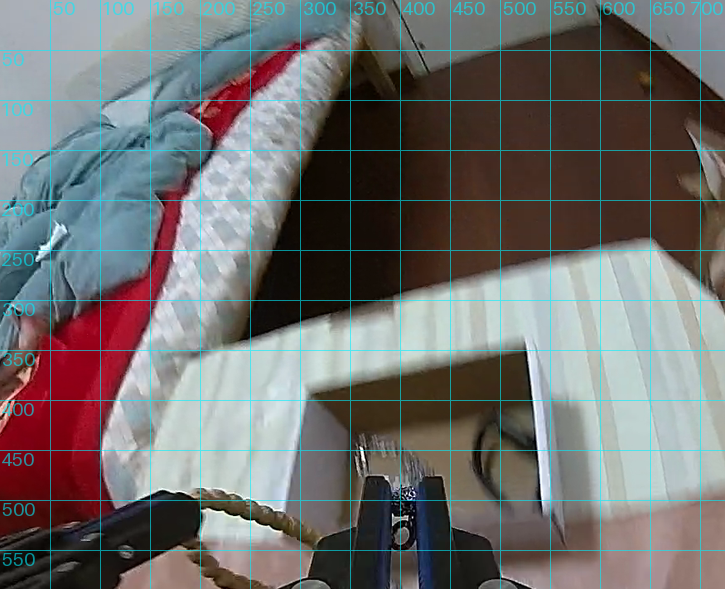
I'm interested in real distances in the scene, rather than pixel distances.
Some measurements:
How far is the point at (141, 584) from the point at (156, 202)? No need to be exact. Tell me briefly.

approx 657 mm

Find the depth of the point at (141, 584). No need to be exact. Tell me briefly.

Close to 404 mm.

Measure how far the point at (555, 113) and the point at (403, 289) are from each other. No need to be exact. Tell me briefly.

~804 mm

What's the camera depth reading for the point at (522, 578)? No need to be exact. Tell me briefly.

Roughly 272 mm.

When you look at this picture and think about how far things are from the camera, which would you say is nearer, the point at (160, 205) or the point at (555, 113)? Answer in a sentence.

The point at (160, 205) is closer to the camera.

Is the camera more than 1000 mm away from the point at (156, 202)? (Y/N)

N

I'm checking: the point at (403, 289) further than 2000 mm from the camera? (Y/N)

N

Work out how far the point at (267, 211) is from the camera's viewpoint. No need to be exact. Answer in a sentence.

Its depth is about 875 mm.

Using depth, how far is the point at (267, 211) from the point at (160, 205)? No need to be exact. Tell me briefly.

roughly 200 mm

